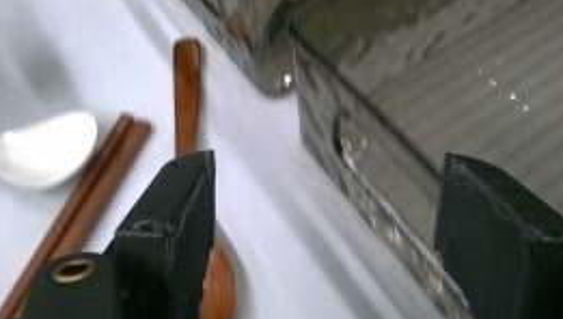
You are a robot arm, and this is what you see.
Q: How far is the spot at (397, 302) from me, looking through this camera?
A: Roughly 0.191 metres from the viewpoint.
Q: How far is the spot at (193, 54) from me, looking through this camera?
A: Roughly 0.263 metres from the viewpoint.
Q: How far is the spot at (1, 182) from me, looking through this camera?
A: Roughly 0.238 metres from the viewpoint.
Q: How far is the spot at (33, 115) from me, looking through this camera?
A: Roughly 0.260 metres from the viewpoint.
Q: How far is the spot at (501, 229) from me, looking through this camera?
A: Roughly 0.077 metres from the viewpoint.
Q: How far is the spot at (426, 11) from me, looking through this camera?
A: Roughly 0.222 metres from the viewpoint.
